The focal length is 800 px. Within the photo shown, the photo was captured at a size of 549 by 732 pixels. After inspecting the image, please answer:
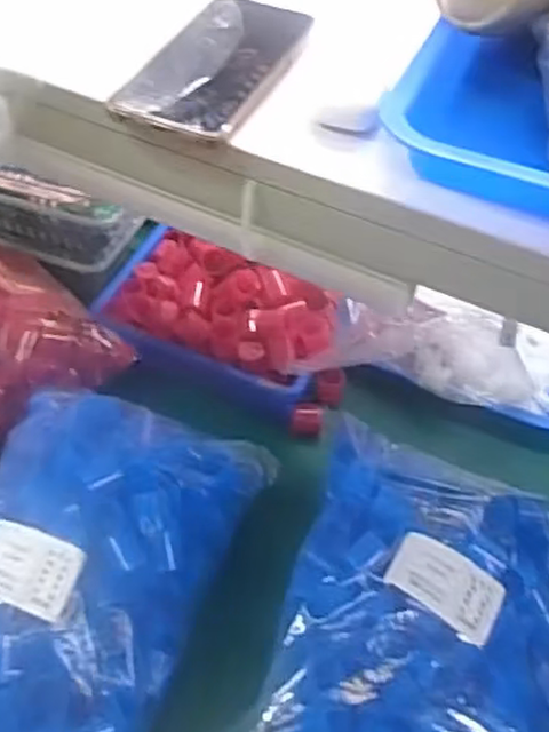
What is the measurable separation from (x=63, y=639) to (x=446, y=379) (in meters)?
0.47

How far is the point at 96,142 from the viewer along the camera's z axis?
479mm

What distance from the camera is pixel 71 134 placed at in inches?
18.92

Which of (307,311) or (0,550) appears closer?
(0,550)

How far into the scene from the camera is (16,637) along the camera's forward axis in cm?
58.0

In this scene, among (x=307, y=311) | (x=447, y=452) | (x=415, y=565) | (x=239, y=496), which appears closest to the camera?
(x=415, y=565)

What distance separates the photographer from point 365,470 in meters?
0.70

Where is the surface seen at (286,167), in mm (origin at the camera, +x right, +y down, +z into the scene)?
(7, -111, 436)

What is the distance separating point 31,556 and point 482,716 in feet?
1.09

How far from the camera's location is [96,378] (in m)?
0.83

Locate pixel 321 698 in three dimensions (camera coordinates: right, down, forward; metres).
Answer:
(0.032, 0.236, 0.640)

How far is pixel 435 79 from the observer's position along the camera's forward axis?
459 mm

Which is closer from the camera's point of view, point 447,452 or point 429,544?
point 429,544

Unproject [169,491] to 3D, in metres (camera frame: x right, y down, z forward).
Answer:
(-0.086, 0.097, 0.669)

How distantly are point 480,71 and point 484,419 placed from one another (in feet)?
1.64

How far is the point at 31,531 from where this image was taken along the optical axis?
1.991ft

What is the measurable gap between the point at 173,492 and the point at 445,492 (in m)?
0.22

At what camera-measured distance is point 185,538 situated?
0.67m

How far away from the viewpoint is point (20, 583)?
1.927 feet

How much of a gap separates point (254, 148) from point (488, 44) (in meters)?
0.17

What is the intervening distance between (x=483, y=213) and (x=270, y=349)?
1.351 ft

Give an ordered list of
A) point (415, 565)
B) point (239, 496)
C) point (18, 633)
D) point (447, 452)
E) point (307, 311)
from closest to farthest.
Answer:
1. point (18, 633)
2. point (415, 565)
3. point (239, 496)
4. point (307, 311)
5. point (447, 452)
